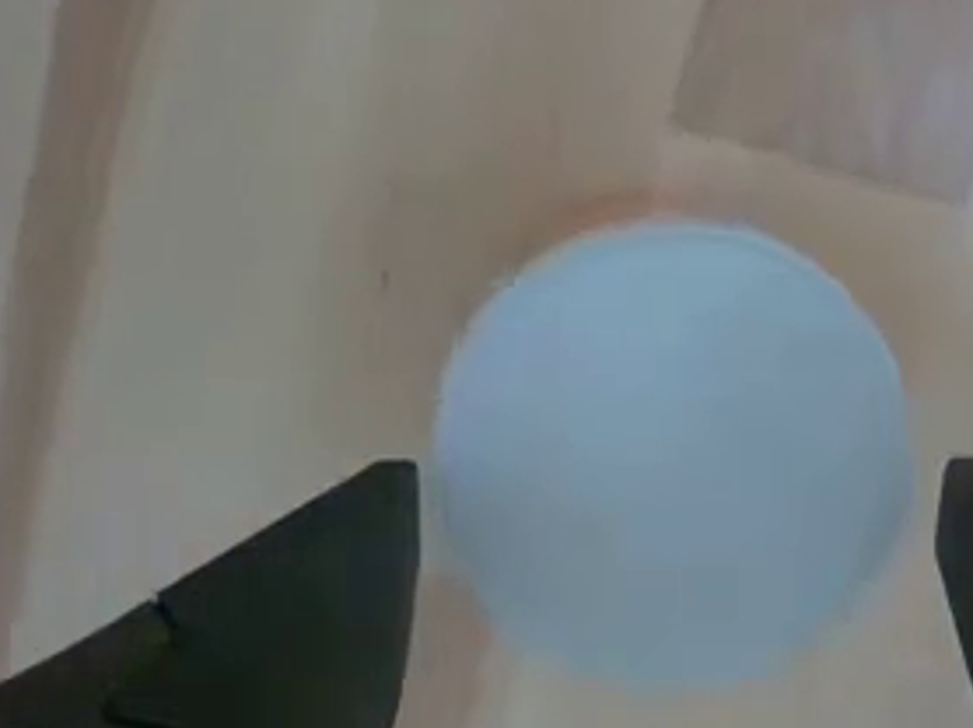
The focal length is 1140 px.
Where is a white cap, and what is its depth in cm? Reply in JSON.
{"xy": [670, 449], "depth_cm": 10.5}
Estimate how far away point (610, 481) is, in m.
0.106
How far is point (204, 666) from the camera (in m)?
0.065
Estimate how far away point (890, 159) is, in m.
0.167
